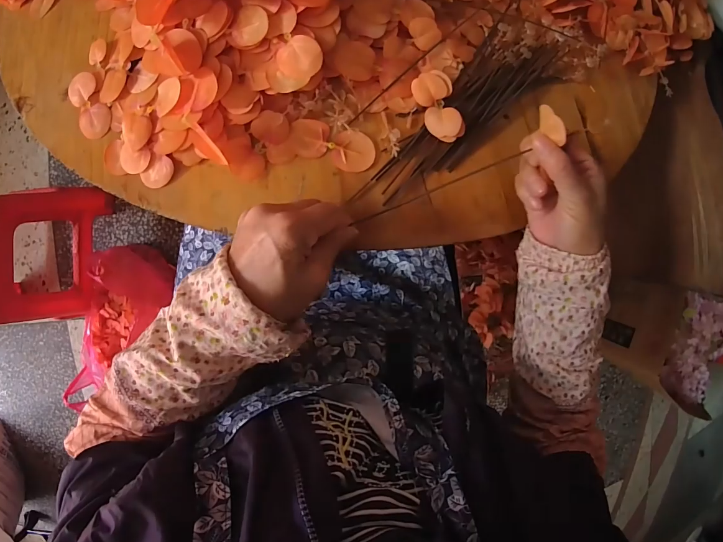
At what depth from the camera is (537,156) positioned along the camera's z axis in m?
0.239

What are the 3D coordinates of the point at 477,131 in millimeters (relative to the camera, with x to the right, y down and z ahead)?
(107, -121, 311)

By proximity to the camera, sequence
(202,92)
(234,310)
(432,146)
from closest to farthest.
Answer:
(234,310) → (202,92) → (432,146)

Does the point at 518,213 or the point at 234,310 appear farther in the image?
the point at 518,213

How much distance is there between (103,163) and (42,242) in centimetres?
101.7

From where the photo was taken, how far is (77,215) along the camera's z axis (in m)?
0.749

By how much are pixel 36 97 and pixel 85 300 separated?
2.383 ft

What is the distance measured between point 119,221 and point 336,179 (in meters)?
0.950

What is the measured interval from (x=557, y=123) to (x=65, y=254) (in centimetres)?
126.0

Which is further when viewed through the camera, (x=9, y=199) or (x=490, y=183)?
(x=9, y=199)

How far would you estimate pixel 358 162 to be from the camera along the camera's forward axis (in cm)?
30.4

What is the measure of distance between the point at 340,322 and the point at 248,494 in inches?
9.53

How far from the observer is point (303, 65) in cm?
26.0

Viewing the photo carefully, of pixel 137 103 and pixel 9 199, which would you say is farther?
pixel 9 199

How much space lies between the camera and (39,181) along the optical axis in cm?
89.6

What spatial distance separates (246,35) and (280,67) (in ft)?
0.131

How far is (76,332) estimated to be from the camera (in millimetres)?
956

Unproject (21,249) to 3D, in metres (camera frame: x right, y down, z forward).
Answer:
(-1.119, -0.091, 0.897)

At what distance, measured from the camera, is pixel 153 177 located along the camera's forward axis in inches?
11.13

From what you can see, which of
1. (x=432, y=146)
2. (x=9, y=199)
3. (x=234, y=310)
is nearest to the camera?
(x=234, y=310)

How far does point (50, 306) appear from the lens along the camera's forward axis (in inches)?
27.53

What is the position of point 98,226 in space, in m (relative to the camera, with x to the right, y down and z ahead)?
(-0.783, -0.147, 0.949)

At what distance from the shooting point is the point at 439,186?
0.316 metres
